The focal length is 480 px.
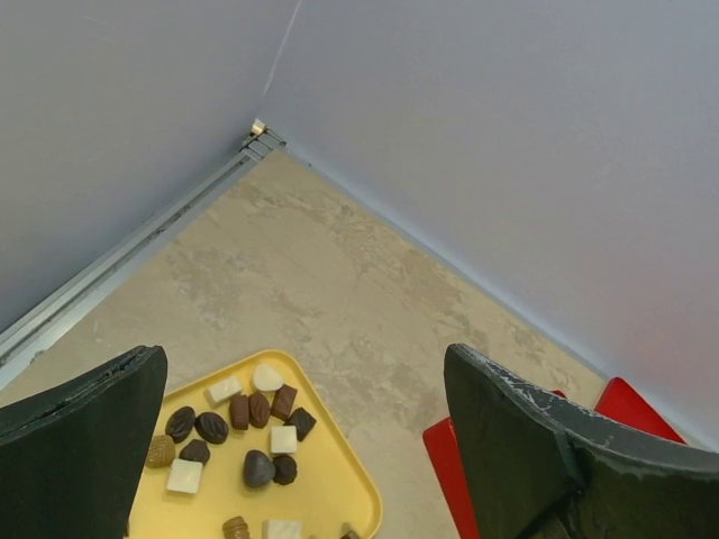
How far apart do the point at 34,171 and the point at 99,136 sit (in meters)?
0.073

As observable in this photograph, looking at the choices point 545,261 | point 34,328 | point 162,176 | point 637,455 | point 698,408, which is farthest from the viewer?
point 698,408

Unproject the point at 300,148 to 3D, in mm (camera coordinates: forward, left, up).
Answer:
(798, 99, 200)

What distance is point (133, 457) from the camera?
0.119 metres

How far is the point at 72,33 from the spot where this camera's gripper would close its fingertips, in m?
0.331

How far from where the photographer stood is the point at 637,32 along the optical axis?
21.60 inches

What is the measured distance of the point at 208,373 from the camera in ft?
1.653

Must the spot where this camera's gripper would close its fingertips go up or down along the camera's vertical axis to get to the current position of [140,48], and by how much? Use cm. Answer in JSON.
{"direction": "up", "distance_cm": 22.2}

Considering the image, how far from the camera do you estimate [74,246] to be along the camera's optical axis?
19.70 inches

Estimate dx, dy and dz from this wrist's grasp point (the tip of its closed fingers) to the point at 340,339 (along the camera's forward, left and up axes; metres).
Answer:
(0.464, 0.007, -0.062)

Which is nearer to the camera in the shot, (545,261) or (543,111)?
(543,111)

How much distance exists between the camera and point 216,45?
1.739ft

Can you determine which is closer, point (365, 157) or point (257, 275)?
point (257, 275)

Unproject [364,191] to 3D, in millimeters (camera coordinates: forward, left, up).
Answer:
(797, -7, 128)

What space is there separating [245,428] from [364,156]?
0.462 m

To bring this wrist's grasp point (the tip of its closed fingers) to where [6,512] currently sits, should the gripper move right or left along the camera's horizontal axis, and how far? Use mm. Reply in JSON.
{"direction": "left", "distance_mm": 37}

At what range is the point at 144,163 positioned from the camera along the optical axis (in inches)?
21.17

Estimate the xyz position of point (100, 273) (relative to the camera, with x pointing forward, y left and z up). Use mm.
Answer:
(533, 297, -4)

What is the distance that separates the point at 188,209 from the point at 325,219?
0.200 metres

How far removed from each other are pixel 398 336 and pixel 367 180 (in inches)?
10.73

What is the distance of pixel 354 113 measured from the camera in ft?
2.388

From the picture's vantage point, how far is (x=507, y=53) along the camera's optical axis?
0.606m

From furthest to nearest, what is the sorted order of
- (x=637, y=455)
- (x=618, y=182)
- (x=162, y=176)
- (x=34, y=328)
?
(x=618, y=182), (x=162, y=176), (x=34, y=328), (x=637, y=455)

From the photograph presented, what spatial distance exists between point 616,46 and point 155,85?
507mm

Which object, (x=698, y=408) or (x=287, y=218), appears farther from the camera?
(x=698, y=408)

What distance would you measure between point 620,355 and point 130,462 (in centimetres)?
84.7

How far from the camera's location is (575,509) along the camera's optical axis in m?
0.074
